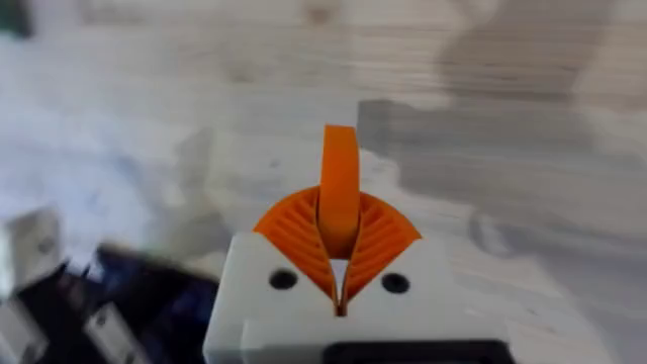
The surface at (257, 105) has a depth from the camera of 31.6 centimetres.
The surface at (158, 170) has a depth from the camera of 39.7 centimetres.
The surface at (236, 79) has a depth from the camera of 31.1 centimetres.
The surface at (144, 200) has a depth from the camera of 43.0 centimetres.
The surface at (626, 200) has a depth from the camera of 24.1 centimetres.
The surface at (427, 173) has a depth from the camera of 28.6 centimetres.
